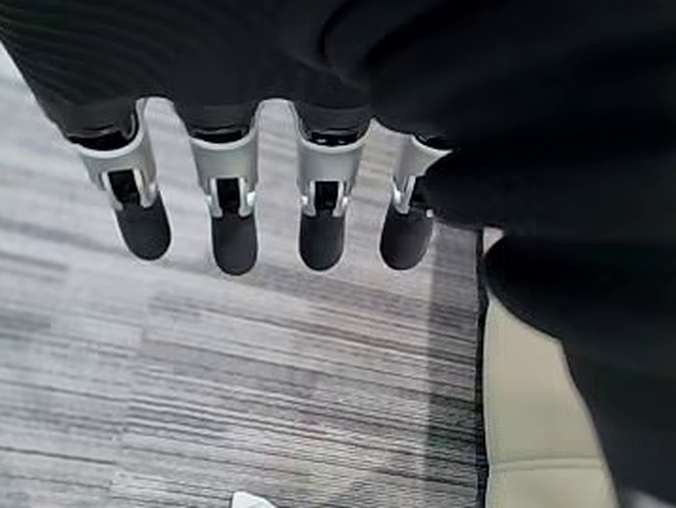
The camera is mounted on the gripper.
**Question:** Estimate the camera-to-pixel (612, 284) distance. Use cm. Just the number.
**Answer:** 6.3

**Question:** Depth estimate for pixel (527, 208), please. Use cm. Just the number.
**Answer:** 6.5

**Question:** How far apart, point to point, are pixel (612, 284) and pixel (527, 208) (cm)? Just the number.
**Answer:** 1.2

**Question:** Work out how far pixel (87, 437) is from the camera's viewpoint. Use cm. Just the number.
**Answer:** 51.6

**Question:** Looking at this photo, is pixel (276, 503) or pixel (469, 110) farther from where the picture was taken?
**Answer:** pixel (276, 503)

